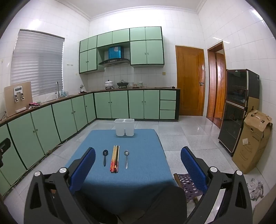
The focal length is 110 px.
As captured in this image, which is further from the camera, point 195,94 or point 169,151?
point 195,94

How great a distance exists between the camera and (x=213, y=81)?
230.4 cm

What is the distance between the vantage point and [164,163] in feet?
1.701

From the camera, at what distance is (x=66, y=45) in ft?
5.824

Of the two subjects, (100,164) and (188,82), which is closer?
(100,164)

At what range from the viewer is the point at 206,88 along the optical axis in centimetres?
251.1

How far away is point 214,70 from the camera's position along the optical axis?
2.179 m

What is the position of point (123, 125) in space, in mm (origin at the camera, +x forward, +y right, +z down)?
(800, -112, 65)

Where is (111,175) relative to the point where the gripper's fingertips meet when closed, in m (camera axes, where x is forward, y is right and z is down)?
(0.318, -0.129, 0.242)

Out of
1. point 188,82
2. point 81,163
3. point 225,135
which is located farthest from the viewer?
point 188,82

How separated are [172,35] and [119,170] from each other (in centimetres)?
329.1

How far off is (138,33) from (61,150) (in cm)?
294.6

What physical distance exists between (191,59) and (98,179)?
320.7 cm

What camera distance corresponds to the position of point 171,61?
249.1 cm

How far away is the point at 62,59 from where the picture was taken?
1.782 metres

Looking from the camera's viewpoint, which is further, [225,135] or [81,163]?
[225,135]

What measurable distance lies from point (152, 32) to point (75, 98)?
2301 millimetres

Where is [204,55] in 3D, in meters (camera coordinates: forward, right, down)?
(2.220, 1.936, -1.798)

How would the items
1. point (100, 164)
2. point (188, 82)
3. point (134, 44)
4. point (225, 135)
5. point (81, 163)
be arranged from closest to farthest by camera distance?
point (81, 163) < point (100, 164) < point (225, 135) < point (134, 44) < point (188, 82)

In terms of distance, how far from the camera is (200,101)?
270.3cm

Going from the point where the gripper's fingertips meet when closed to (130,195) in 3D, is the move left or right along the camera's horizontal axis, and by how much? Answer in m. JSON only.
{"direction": "left", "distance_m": 0.037}

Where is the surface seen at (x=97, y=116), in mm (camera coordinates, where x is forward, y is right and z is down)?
(2744, -1115, -14)

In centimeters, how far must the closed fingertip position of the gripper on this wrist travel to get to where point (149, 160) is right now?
47.4

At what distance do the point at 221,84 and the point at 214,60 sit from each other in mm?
703

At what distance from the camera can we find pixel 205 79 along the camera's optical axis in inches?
96.87

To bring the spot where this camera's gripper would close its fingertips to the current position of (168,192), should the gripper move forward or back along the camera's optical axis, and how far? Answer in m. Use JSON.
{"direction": "forward", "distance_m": 0.210}

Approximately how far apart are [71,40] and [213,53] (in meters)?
3.992
